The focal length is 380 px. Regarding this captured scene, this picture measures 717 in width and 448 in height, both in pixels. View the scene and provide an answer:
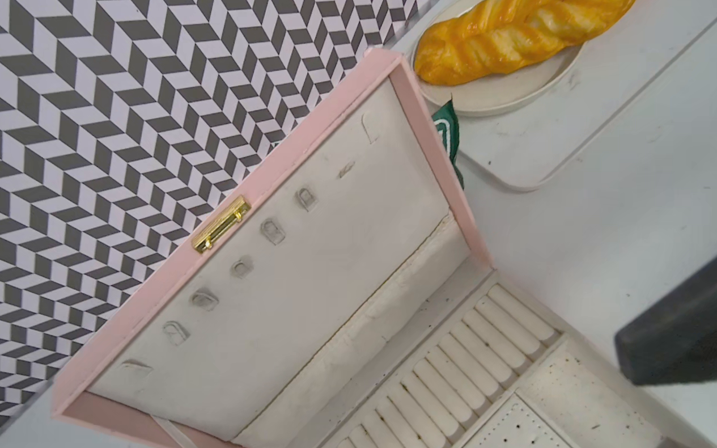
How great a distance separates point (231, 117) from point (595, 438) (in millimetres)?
496

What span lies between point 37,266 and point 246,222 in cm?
43.1

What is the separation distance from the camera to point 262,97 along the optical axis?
520mm

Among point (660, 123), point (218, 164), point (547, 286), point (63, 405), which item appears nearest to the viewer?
point (63, 405)

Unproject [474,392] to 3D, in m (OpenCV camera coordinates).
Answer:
(0.087, 0.119, 0.280)

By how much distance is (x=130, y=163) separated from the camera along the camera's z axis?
459 mm

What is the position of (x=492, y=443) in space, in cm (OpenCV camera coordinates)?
(9.2, 14.4, 25.6)

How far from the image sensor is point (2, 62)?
0.347 m

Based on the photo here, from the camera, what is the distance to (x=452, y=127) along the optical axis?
44.0 cm

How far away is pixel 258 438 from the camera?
281mm

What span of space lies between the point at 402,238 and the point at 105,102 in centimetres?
36.1

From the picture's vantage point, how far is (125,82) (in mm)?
414

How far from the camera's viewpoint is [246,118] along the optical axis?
52.1cm

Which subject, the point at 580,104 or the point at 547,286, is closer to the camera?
the point at 547,286

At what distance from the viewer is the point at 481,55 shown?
0.461 meters

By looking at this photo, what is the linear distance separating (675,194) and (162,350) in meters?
0.430

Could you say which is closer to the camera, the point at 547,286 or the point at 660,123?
the point at 547,286

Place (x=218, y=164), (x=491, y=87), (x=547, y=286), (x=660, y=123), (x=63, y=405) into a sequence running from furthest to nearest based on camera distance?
(x=218, y=164) > (x=491, y=87) > (x=660, y=123) > (x=547, y=286) > (x=63, y=405)

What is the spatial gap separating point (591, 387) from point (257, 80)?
47.2cm

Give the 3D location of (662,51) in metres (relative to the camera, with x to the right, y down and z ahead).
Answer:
(0.313, -0.166, 0.427)

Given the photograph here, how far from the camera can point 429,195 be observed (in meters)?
0.266

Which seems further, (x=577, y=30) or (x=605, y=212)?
(x=577, y=30)

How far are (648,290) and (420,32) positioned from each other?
431 millimetres
